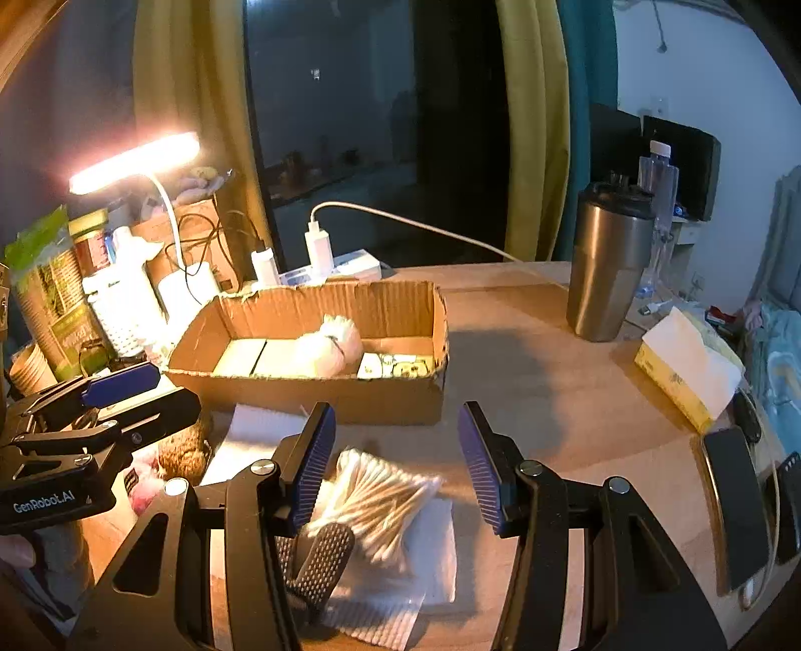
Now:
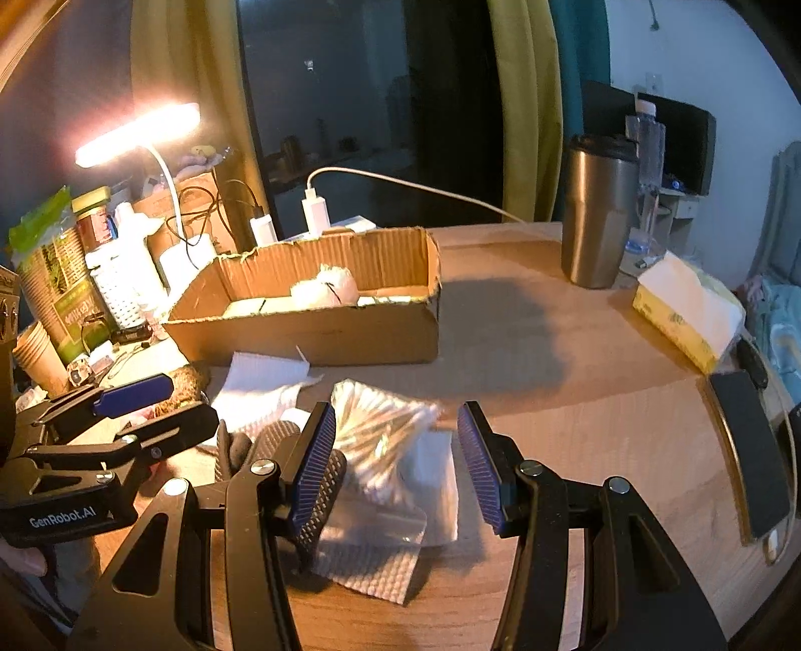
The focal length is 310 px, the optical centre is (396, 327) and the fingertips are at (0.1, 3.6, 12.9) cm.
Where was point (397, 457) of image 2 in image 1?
[401, 528]
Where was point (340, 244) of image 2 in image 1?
[344, 292]
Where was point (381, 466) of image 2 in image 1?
[386, 537]
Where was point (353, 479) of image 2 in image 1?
[360, 551]
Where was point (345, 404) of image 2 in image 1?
[351, 474]
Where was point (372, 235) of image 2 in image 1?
[378, 285]
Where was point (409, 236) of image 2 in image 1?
[415, 288]
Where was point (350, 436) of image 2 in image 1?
[357, 509]
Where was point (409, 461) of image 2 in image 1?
[412, 532]
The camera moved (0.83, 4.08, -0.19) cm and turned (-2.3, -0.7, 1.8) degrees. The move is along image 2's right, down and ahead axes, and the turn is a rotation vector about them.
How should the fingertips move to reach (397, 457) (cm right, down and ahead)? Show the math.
In image 1: (401, 528)
Lens distortion: too large to triangulate
Estimated depth ≈ 16.0 cm
Right of the camera ≈ 0.0 cm
Down from the camera ≈ 7.2 cm
Offset = (right, down, depth) − fingertips = (0.0, 7.2, 16.0) − (0.1, 3.6, 12.9) = (-0.1, 3.6, 3.1) cm
Between the fingers? no
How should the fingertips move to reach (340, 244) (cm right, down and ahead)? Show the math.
In image 1: (344, 292)
Lens distortion: too large to triangulate
Estimated depth ≈ 31.2 cm
Right of the camera ≈ -5.9 cm
Down from the camera ≈ -8.7 cm
Offset = (right, down, depth) − fingertips = (-5.9, -8.7, 31.2) − (0.1, 3.6, 12.9) = (-6.0, -12.3, 18.3) cm
Between the fingers? no
